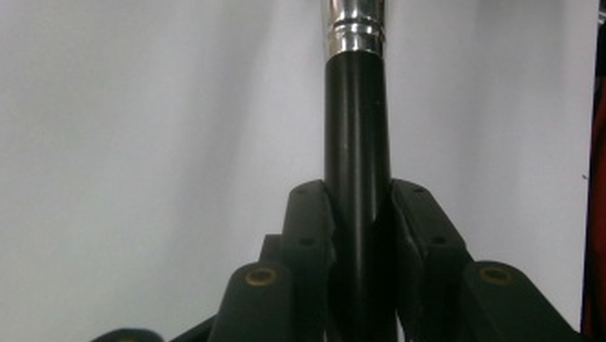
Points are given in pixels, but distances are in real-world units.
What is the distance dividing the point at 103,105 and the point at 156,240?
2.49 inches

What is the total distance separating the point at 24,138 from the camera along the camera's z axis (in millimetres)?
162

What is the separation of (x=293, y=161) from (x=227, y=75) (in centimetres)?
5.0

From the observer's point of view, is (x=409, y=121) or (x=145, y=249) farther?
(x=409, y=121)

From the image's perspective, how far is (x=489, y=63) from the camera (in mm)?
204

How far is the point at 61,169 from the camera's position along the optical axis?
159 millimetres

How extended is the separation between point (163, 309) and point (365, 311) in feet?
0.306

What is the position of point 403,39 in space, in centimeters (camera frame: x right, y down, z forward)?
(5.1, -6.7, 20.3)

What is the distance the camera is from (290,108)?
7.13 inches

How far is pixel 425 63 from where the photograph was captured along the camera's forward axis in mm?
199

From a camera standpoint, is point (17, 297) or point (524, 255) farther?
point (524, 255)

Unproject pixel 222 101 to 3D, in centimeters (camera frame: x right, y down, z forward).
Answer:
(-3.5, -3.0, 17.8)

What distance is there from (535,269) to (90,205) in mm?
186

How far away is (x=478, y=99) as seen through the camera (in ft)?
0.640

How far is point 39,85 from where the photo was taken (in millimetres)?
171

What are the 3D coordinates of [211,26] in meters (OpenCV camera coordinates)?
(-0.043, -0.068, 0.191)

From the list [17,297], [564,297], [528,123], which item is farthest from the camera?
[528,123]

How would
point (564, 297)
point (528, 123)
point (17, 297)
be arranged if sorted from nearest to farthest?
point (17, 297) < point (564, 297) < point (528, 123)

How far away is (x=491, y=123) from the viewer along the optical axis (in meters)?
0.191

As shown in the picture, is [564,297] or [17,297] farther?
[564,297]

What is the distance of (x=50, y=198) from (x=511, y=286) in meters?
0.160

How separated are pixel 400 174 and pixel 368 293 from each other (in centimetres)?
10.1

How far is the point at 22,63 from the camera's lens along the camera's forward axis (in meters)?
0.173
